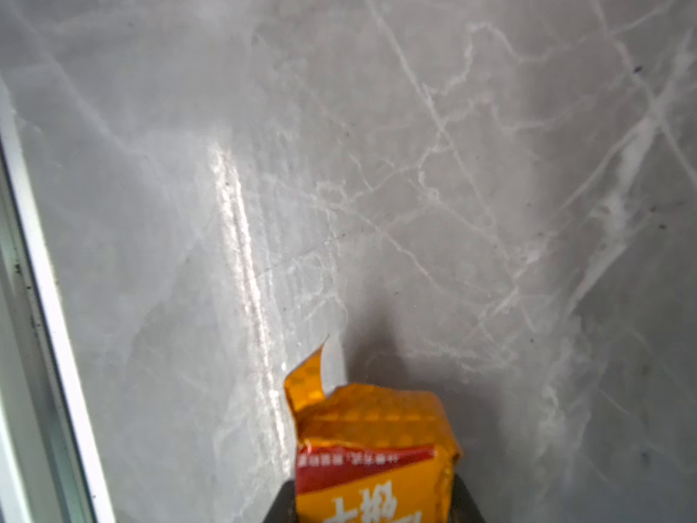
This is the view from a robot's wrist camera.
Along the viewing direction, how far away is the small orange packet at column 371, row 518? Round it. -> 8 cm
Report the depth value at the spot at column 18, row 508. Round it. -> 14 cm
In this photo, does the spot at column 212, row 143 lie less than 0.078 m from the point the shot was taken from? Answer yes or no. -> No
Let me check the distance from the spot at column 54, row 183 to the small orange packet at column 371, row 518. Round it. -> 12 cm
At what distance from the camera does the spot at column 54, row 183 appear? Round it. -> 12 cm
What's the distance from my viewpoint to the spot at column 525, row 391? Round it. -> 11 cm
